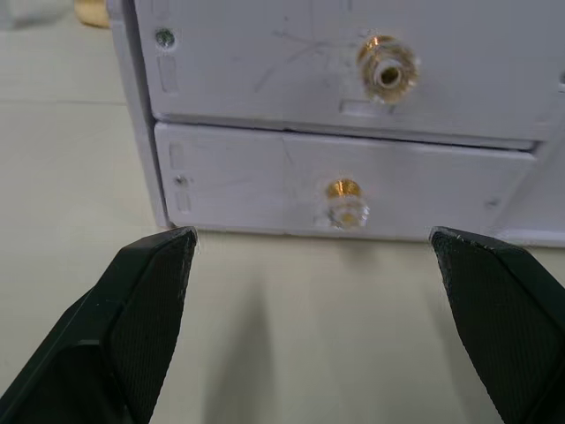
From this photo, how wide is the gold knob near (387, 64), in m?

0.02 meters, roughly.

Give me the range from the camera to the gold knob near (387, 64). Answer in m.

0.11 meters or so.

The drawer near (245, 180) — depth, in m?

0.15 meters or so.

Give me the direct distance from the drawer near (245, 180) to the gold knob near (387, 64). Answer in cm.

About 7 centimeters apart.

